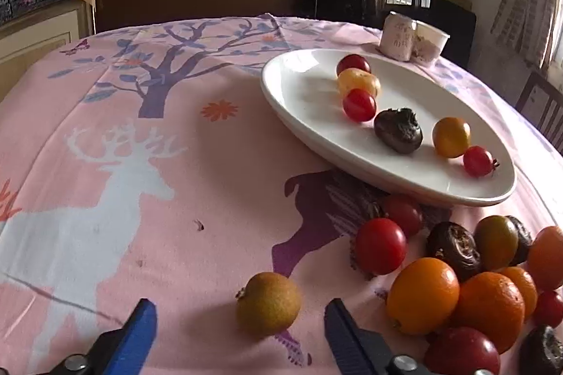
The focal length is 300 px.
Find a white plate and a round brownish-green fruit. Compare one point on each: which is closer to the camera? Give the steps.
White plate: at (298, 80), depth ≈ 26.8 cm
Round brownish-green fruit: at (269, 300), depth ≈ 11.9 cm
Comparison: 11.9 < 26.8
Answer: round brownish-green fruit
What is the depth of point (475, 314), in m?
0.103
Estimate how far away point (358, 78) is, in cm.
23.7
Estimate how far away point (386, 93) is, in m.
0.289
